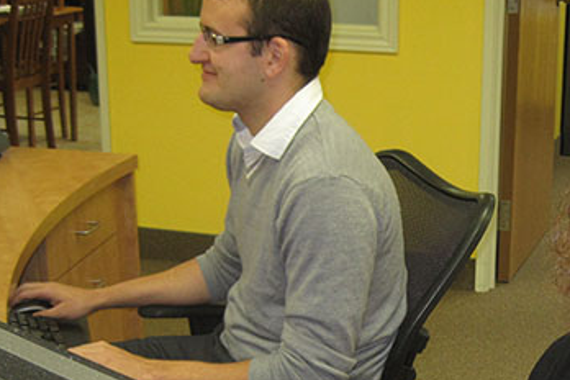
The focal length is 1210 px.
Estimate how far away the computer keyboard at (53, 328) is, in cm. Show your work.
Opposite edges: (9, 312), (87, 340)
Actual span ≈ 15.7 cm
Span in pixels = √((87 - 9)² + (340 - 312)²) = 83 px
Depth = focal length · actual span / span in pixels = 1210 · 15.7 / 83 = 228.9 cm
